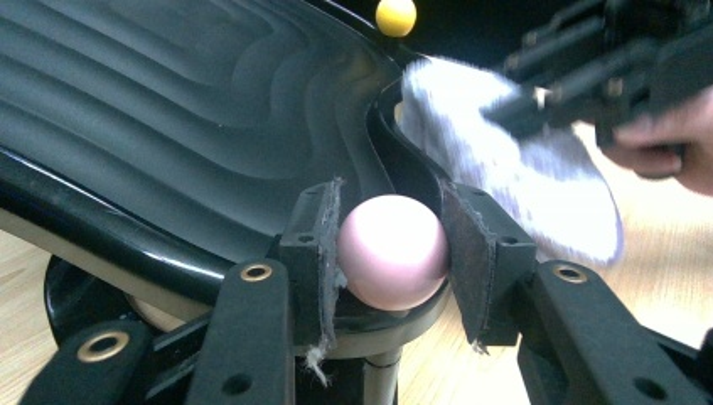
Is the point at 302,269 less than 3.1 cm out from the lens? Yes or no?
no
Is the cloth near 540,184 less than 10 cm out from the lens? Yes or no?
no
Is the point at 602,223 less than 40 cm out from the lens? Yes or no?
yes
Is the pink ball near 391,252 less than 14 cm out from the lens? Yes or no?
yes
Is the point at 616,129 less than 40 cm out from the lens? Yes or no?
yes
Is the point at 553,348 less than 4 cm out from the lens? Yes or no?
no
